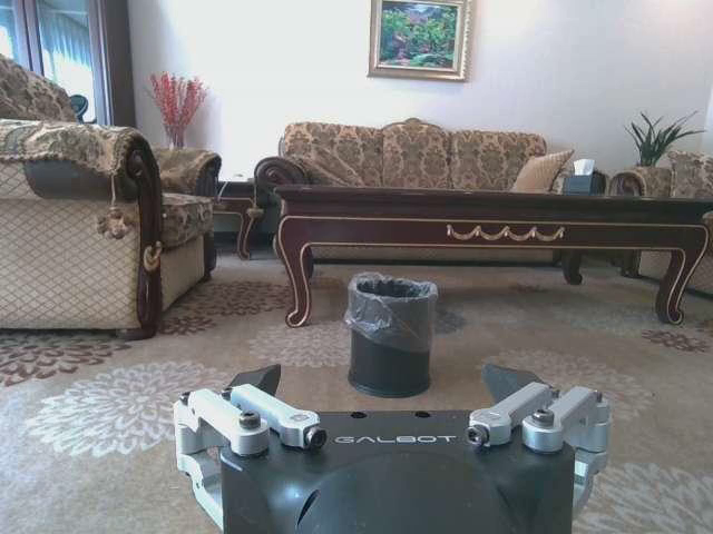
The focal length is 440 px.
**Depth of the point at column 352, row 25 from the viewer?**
about 340 centimetres

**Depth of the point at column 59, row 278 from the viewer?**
about 135 centimetres

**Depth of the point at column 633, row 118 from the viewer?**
about 376 centimetres

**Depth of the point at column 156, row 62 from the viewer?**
about 334 centimetres

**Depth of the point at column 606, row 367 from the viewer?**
about 134 centimetres

